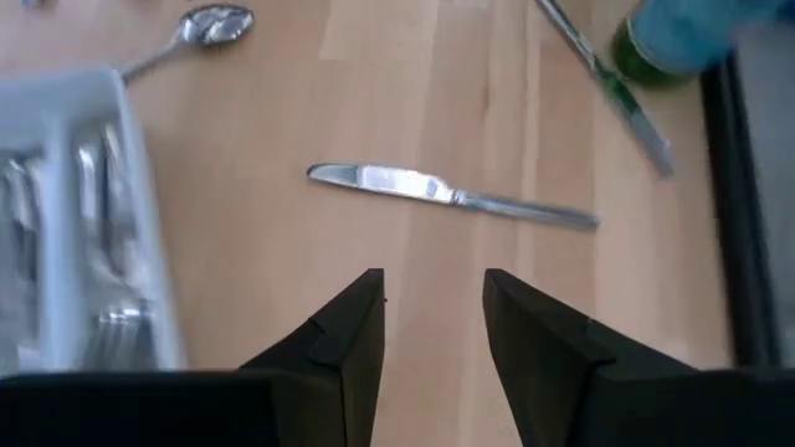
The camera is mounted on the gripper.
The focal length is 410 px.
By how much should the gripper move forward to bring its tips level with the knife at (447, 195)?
About 20.3 centimeters, forward only.

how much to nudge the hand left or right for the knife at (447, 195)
Should be 2.8 centimeters to the right.

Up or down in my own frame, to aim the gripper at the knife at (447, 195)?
Move the gripper down.

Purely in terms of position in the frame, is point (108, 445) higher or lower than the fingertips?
In the frame, point (108, 445) appears lower than the fingertips.

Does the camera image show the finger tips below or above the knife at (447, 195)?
The finger tips appear below the knife at (447, 195) in the camera image.

